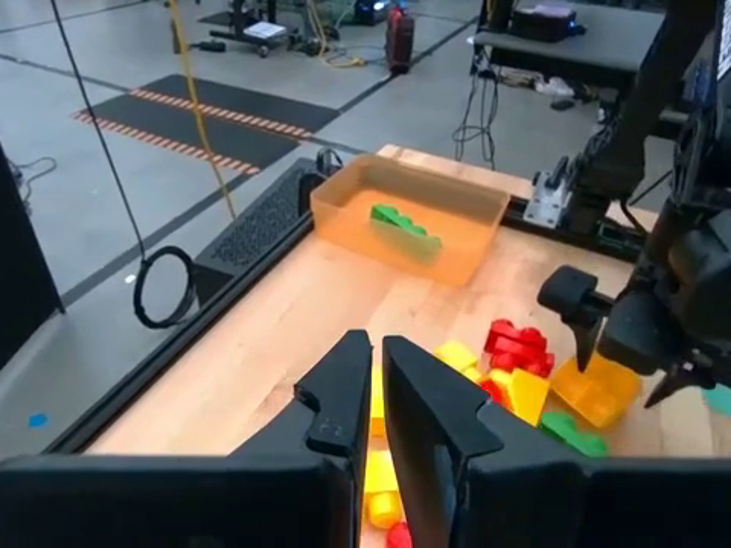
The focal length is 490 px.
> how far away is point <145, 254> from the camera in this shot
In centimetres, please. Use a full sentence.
Relative to the camera, point <145, 254> sits at a depth of 200.4 cm.
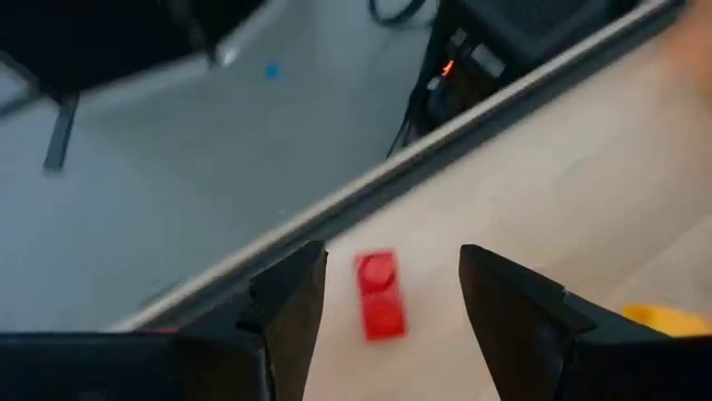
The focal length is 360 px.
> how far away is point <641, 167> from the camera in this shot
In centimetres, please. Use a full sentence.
Relative to the camera, point <641, 167> sits at a depth of 30.7 cm.
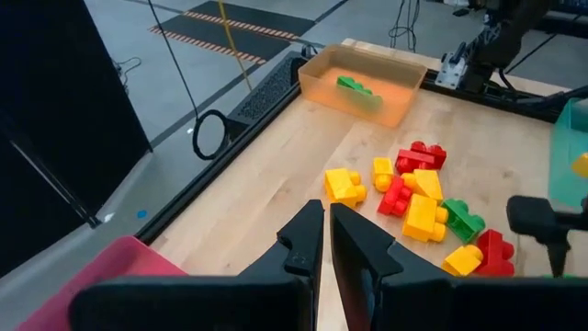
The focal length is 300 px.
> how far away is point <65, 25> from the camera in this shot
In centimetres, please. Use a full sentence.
Relative to the camera, point <65, 25> sits at a depth of 117.0 cm.
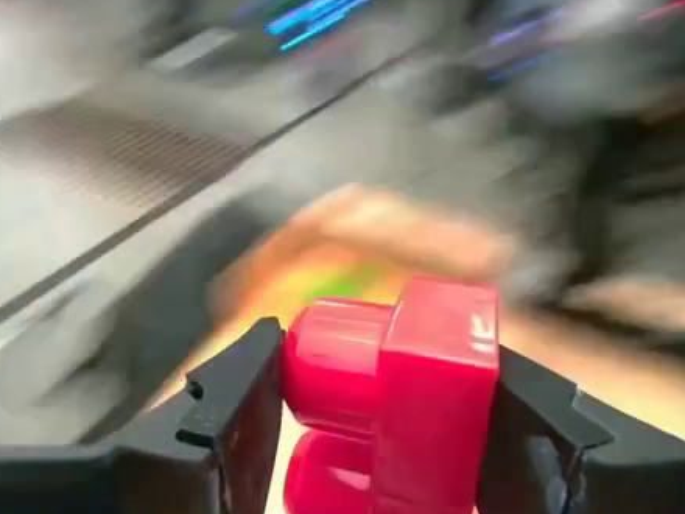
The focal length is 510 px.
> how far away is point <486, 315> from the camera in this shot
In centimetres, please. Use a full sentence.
Relative to the camera, point <486, 315> sits at a depth of 9.0 cm.
